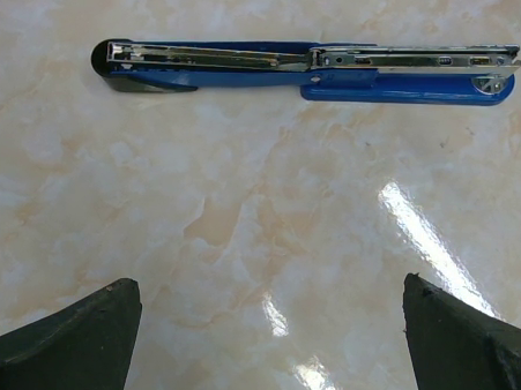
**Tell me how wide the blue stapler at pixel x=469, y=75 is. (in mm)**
Approximately 35 mm

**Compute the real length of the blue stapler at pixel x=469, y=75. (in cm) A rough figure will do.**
Approximately 28 cm

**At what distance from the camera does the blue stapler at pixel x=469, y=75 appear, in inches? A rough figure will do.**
Approximately 12 in

